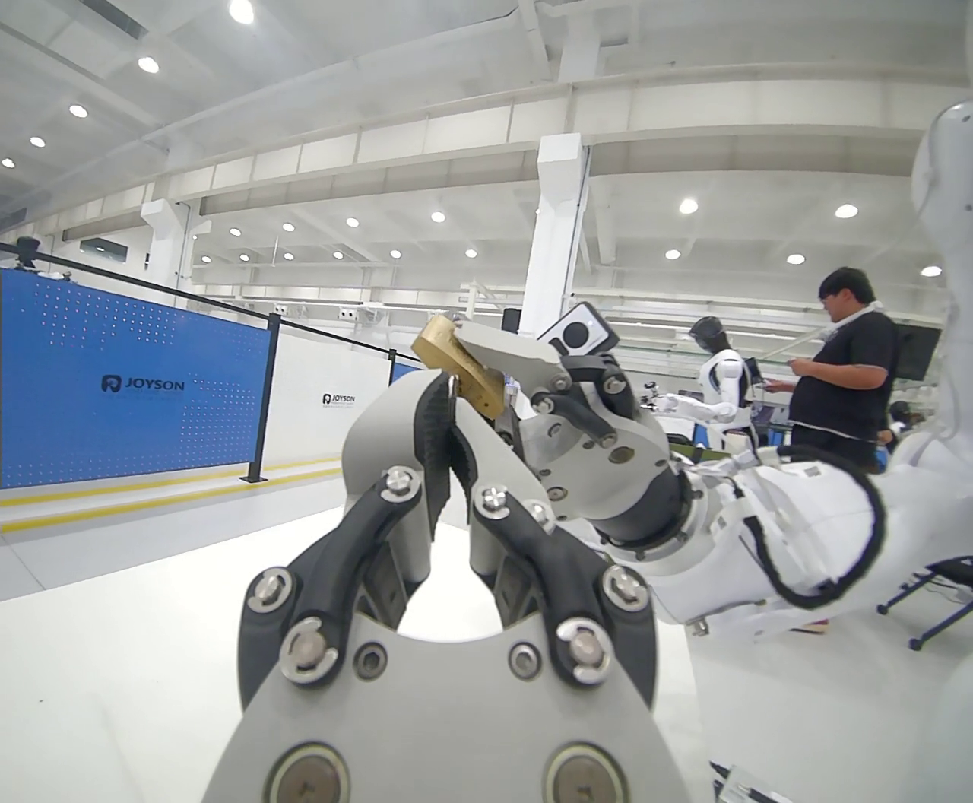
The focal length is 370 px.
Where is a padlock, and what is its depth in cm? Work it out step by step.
Pixel: (460, 367)
Opposite edges: (424, 328), (503, 407)
Size in the image = √((503 - 424)² + (407 - 328)²) = 112 px
True size ≈ 4.6 cm
Depth = focal length × true size / size in the image = 370 × 4.6 / 112 = 15.2 cm
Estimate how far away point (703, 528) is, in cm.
19.2
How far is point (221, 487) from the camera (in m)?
2.183
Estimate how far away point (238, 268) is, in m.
7.014
